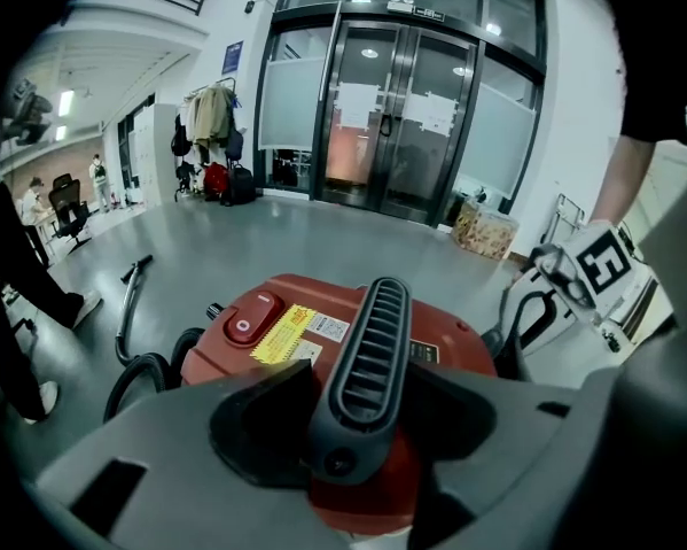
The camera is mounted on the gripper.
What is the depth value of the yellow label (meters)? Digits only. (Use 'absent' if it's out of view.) 0.13
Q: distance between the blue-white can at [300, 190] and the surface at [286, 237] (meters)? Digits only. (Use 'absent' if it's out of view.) absent
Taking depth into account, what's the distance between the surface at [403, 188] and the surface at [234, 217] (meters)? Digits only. 1.97
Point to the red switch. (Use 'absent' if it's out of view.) [249, 324]
